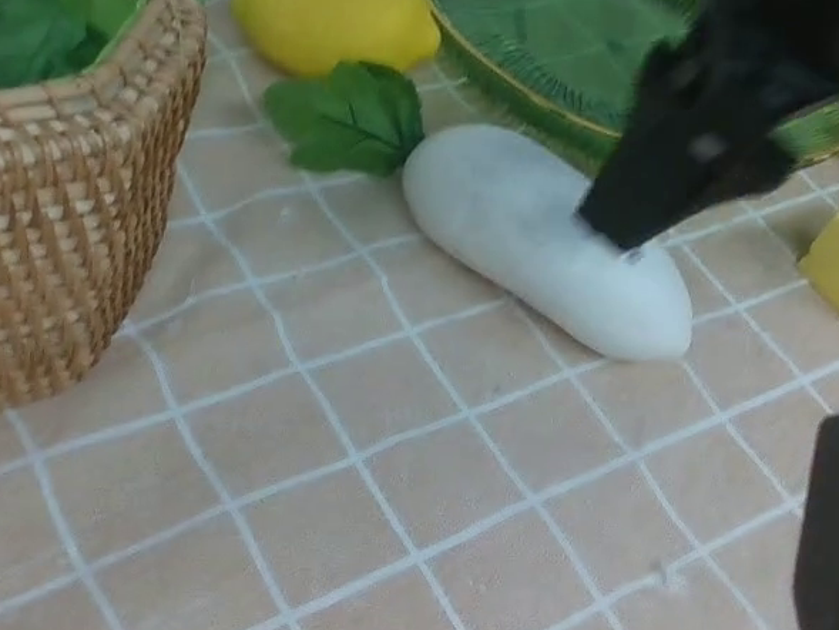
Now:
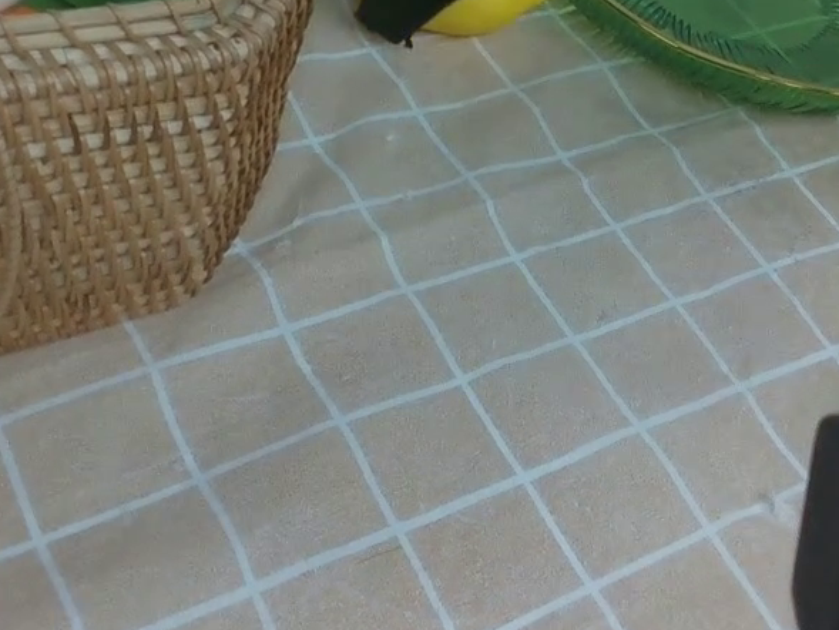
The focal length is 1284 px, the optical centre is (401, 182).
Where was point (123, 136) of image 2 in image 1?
[1, 222]
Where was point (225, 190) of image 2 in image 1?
[111, 273]
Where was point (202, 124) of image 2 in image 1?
[84, 208]
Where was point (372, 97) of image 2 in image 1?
[266, 172]
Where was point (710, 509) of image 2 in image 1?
[603, 582]
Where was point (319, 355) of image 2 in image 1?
[210, 438]
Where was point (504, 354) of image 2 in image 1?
[399, 430]
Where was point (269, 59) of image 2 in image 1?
[154, 140]
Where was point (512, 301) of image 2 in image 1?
[406, 376]
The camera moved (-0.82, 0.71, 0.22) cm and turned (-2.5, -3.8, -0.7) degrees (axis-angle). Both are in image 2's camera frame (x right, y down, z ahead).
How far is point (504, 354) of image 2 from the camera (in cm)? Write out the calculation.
In image 1: (399, 430)
Lens distortion: small
Corrected for the turn = (399, 430) rotated by (2.5, 3.8, 0.7) degrees = (481, 373)
Disparity in x = 481 - 504 = -23 px
Pixels from centre = 481 - 401 = 80 px
Depth = (focal length * move right - pixels from centre * move ahead) / disparity = (1284 * (-0.82) - 80 * 0.22) / (-23) = (-1052.88 - 17.6) / (-23) = -1070.48 / (-23) = 46.5 cm
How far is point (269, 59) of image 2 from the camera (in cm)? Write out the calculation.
In image 1: (154, 140)
Lens distortion: small
Corrected for the turn = (154, 140) rotated by (2.5, 3.8, 0.7) degrees = (242, 82)
Disparity in x = 242 - 269 = -27 px
Pixels from centre = 242 - 401 = -159 px
Depth = (focal length * move right - pixels from centre * move ahead) / disparity = (1284 * (-0.82) - (-159) * 0.22) / (-27) = (-1052.88 - (-34.98)) / (-27) = -1017.9 / (-27) = 37.7 cm
